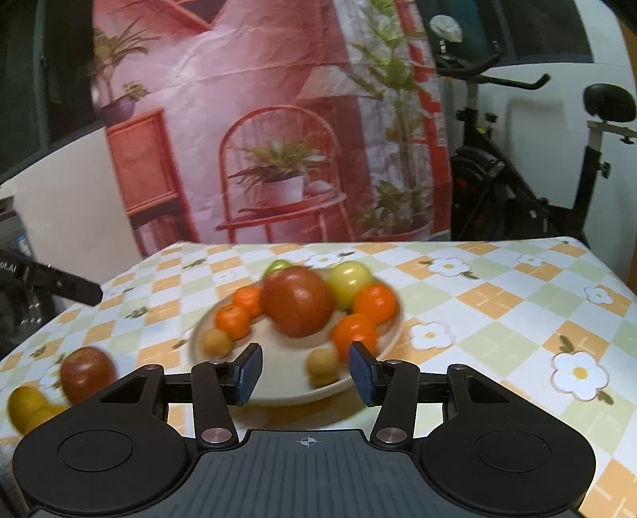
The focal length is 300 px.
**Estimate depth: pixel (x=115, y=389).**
Approx. 7.0 centimetres.

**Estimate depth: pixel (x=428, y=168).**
Approx. 107.0 centimetres.

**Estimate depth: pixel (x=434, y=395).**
Approx. 8.5 centimetres.

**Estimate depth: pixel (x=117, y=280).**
Approx. 54.7 centimetres.

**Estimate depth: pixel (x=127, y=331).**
Approx. 34.3 centimetres.

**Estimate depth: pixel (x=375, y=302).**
Approx. 24.3 centimetres.

